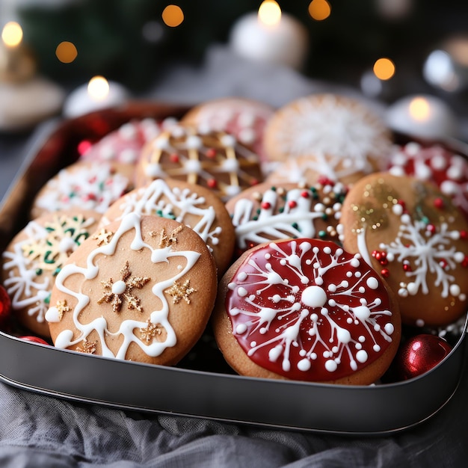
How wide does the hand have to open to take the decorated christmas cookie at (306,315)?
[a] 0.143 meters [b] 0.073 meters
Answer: b
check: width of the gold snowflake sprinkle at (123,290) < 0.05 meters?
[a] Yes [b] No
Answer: a
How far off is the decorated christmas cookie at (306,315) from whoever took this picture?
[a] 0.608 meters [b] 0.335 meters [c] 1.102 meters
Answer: b
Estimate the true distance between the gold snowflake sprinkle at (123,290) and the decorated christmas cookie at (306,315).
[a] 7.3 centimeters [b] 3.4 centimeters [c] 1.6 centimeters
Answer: a
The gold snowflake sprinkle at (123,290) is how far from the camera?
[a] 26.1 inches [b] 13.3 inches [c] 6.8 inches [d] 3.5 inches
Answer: b
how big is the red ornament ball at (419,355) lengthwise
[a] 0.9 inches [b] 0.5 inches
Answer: a
